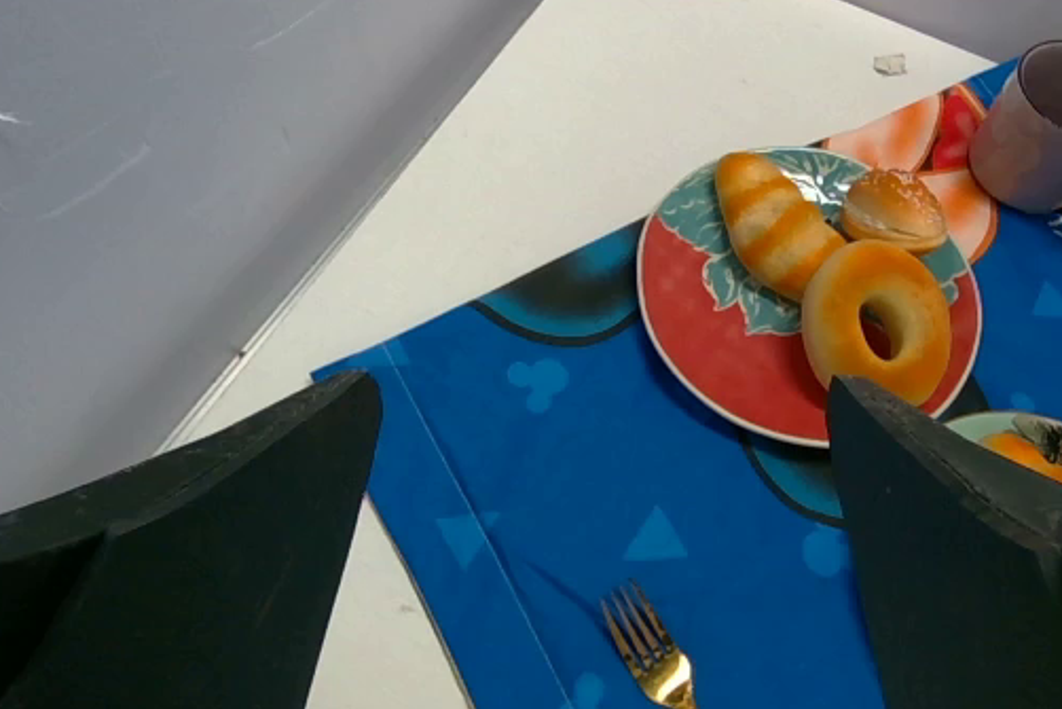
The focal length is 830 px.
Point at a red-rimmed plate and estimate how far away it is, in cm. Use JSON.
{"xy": [718, 326], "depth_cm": 51.0}
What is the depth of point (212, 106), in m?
0.418
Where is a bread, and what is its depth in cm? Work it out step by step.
Pixel: (783, 238)
Edges: (737, 253), (798, 192)
Size in the image = √((798 − 737)² + (253 − 192)²) = 86 px
Actual size ≈ 5.4 cm
Distance = focal length × actual size ÷ size in the image = 830 × 5.4 ÷ 86 = 52.1 cm
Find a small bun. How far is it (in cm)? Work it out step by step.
Pixel: (891, 206)
Edges: (848, 197), (944, 221)
Size in the image = √((944 − 848)² + (221 − 197)²) = 99 px
Actual size ≈ 5.9 cm
Distance = focal length × actual size ÷ size in the image = 830 × 5.9 ÷ 99 = 49.5 cm
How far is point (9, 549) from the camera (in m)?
0.071
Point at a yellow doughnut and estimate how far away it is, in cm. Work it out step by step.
Pixel: (868, 274)
Edges: (802, 303), (948, 332)
Size in the image = √((948 − 802)² + (332 − 303)²) = 149 px
Actual size ≈ 8.2 cm
Distance = focal length × actual size ÷ size in the image = 830 × 8.2 ÷ 149 = 45.7 cm
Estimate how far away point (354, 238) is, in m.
0.529
